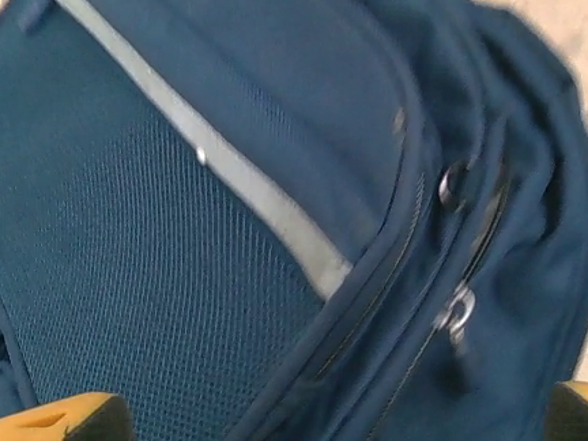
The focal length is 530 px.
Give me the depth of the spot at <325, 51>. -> Its depth is about 14.5 cm.
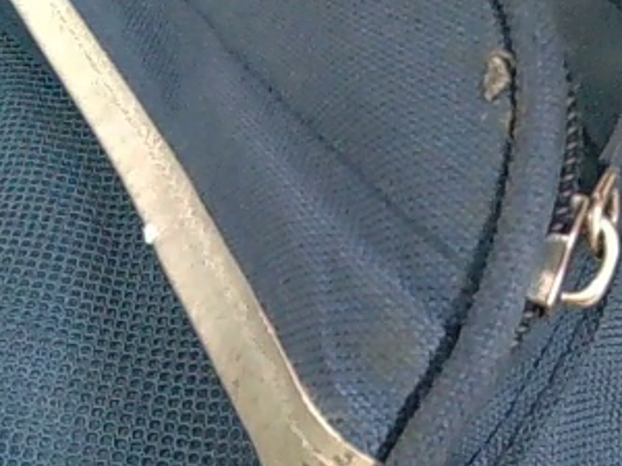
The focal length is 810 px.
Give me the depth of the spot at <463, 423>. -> Its depth is about 6.7 cm.
